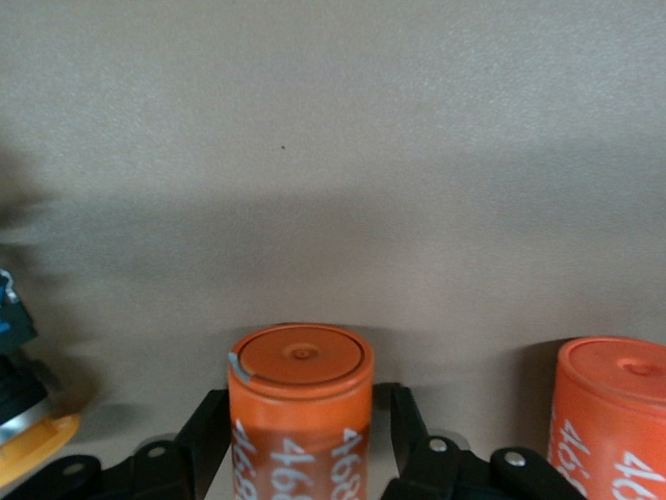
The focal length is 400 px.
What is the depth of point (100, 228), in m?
0.140
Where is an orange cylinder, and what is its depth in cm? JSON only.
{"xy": [302, 402], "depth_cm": 11.0}
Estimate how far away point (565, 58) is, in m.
0.125
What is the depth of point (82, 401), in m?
0.157
